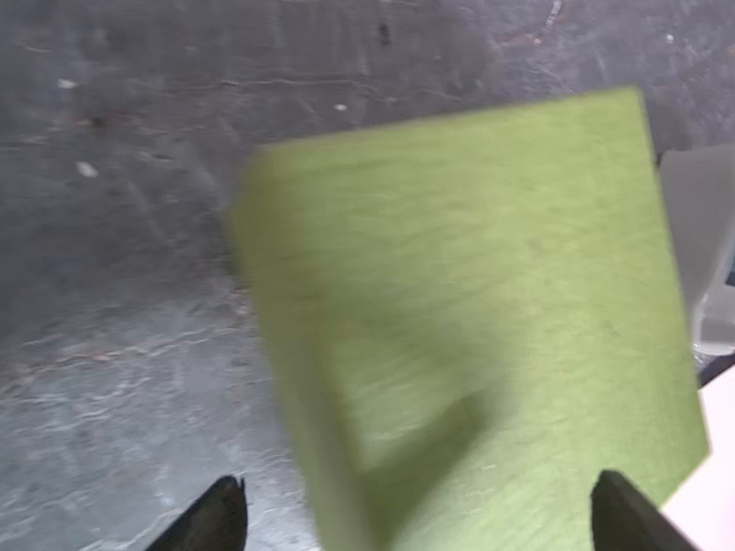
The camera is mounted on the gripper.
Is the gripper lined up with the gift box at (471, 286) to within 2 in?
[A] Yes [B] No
A
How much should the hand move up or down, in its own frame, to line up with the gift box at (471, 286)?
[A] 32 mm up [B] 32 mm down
A
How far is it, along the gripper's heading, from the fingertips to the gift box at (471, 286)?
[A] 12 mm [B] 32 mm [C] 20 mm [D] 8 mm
B
